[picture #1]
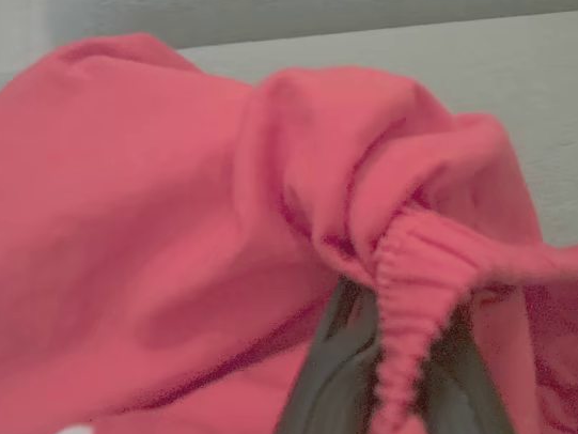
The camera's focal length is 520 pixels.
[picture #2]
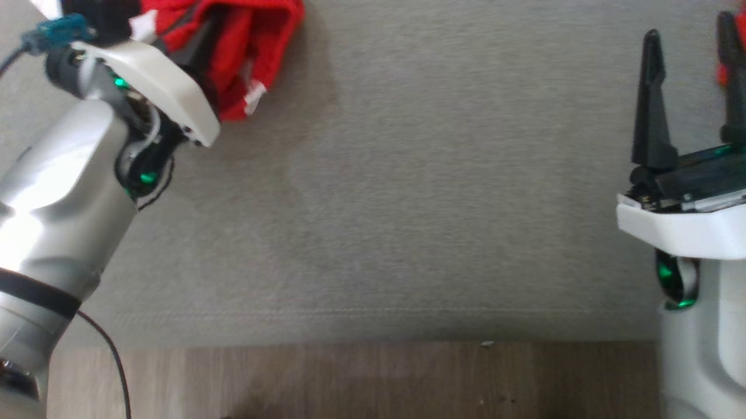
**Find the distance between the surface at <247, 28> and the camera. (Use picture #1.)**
Estimated at 447 millimeters.

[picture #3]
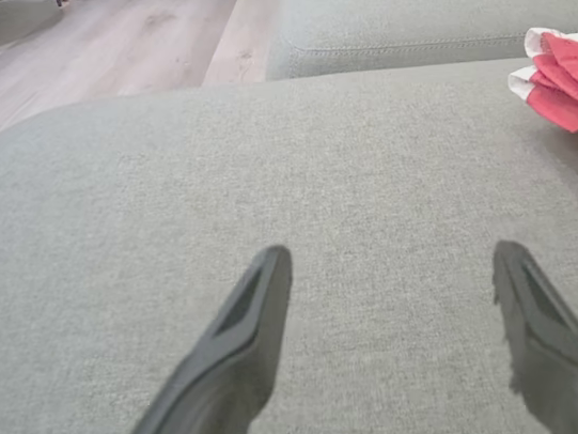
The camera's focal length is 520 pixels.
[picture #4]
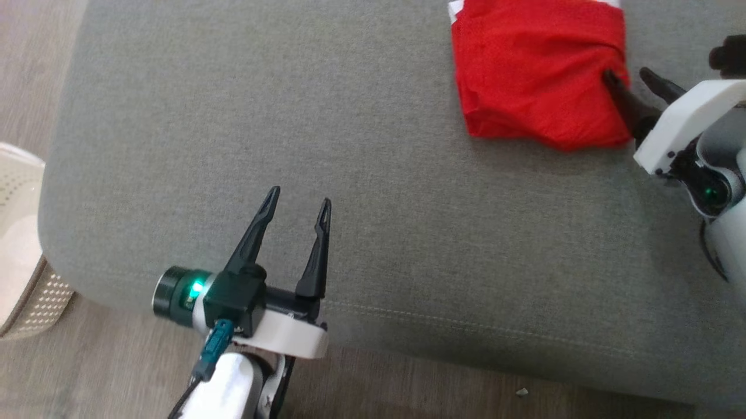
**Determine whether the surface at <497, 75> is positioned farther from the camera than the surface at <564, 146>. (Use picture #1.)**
Yes

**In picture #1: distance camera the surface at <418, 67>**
278 millimeters, roughly.

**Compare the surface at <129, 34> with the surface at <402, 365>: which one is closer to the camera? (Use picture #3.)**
The surface at <402, 365> is closer to the camera.

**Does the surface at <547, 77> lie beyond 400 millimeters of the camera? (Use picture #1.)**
No

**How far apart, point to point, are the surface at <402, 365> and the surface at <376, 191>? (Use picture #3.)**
I'd say 113 millimeters.

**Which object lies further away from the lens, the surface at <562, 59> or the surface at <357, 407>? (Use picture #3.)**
The surface at <562, 59> is the farther one.

